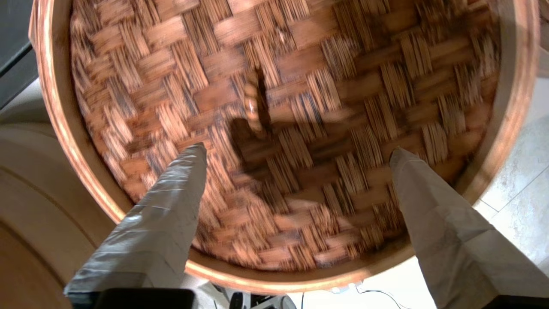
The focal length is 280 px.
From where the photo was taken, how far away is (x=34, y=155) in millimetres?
242

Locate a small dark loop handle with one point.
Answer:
(253,103)

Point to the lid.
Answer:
(343, 65)

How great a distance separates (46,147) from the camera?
0.831ft

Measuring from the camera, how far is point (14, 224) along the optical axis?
19.5cm

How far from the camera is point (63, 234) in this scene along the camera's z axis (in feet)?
0.694

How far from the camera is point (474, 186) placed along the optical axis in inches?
6.14
